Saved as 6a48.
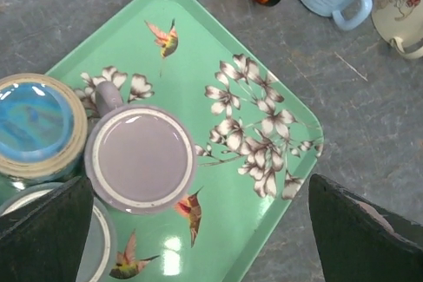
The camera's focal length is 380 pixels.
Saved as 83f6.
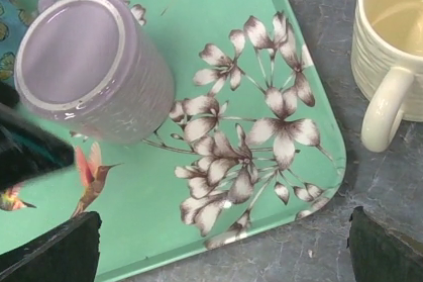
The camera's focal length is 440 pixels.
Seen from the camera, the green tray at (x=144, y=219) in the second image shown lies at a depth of 0.356 m.
